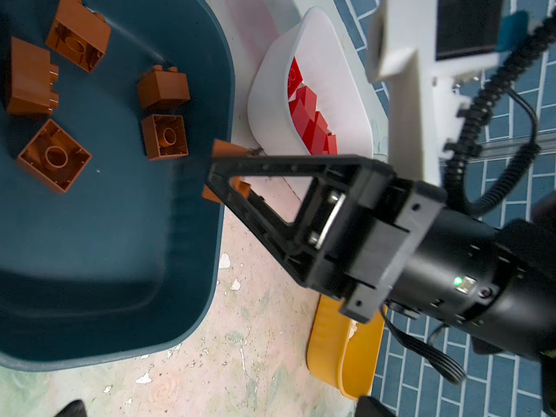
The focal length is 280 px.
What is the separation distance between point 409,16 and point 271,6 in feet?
1.02

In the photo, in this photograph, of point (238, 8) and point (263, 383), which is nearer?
point (238, 8)

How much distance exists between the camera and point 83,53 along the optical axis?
0.19m

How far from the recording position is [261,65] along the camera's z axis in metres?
0.37

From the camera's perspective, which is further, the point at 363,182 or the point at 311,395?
the point at 311,395

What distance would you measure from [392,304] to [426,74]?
0.10 meters

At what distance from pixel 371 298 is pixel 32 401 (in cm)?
23.5

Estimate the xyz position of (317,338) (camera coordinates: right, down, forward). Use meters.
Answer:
(0.062, 0.202, 0.463)

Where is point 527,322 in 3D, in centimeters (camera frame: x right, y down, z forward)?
(10.8, 4.9, 14.5)

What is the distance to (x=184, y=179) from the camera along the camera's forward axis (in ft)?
0.83

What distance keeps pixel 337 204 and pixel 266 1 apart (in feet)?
1.19

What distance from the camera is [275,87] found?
32.1cm

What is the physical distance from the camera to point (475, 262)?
144 mm

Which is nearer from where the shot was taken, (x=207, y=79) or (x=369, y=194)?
(x=369, y=194)

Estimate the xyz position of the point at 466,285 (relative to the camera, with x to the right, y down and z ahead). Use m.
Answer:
(0.082, 0.033, 0.143)

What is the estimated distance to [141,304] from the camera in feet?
0.73

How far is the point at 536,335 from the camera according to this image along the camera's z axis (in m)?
0.15

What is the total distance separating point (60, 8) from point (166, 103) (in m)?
0.09

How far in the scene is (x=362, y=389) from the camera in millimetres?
518

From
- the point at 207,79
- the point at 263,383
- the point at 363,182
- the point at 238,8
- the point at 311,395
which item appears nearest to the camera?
the point at 363,182

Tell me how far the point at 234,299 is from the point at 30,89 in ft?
0.88

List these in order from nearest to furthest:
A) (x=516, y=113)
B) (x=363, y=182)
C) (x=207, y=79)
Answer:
(x=363, y=182) < (x=207, y=79) < (x=516, y=113)

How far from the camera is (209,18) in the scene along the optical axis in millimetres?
229
